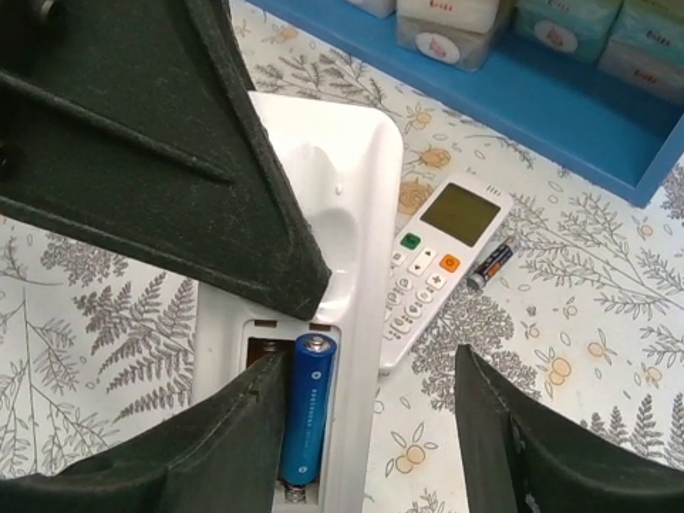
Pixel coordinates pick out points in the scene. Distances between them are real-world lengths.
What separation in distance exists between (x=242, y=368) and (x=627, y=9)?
366 millimetres

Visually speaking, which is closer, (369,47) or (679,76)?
(679,76)

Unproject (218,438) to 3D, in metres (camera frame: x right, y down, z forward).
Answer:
(-0.019, 0.029, 0.087)

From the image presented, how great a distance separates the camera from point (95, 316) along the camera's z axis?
0.326 m

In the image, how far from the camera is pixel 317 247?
132mm

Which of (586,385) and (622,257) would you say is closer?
(586,385)

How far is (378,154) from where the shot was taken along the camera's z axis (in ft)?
0.455

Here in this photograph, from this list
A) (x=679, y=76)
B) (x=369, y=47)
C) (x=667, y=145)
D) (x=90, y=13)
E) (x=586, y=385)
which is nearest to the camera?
(x=90, y=13)

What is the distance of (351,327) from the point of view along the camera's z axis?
13.9 centimetres

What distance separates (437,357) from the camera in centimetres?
30.5

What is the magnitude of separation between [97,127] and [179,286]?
0.229 metres

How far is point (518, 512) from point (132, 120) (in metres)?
0.104

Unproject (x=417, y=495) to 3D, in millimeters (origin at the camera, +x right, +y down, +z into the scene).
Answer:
(37, 118, 266)

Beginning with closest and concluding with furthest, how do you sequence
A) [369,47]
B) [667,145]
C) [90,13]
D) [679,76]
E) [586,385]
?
[90,13]
[586,385]
[667,145]
[679,76]
[369,47]

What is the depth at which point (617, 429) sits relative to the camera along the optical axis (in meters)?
0.279

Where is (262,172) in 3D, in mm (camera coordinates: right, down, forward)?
(-17, -18, 125)

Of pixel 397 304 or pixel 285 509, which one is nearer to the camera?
pixel 285 509

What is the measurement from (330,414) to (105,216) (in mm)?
71

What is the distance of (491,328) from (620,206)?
130mm

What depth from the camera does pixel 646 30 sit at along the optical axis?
0.365m

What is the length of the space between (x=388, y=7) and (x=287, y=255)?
14.50 inches

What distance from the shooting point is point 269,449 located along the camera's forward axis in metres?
0.122

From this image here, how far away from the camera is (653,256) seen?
33.6 cm
